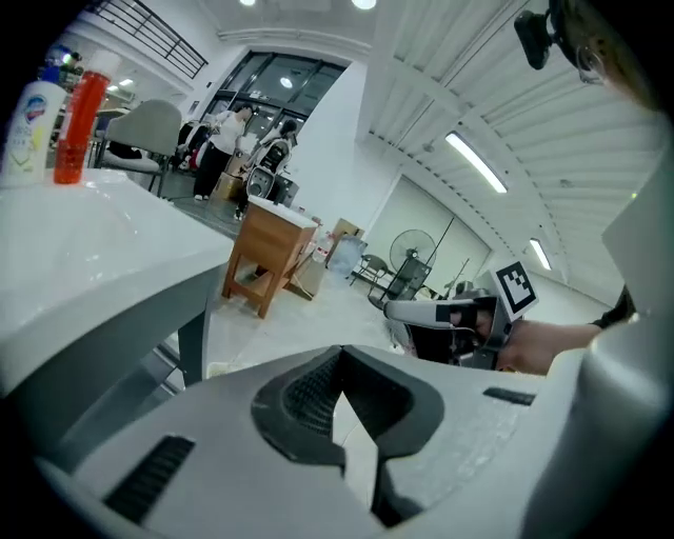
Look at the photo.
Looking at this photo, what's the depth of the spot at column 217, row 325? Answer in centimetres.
84.0 cm.
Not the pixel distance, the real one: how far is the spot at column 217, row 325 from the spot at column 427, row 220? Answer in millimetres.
4136 mm.
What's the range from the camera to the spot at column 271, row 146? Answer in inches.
67.0 in.
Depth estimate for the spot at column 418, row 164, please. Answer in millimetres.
3005 mm.
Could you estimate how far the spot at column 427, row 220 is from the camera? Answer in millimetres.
3421 mm.
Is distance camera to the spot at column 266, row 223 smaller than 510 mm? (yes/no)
No.
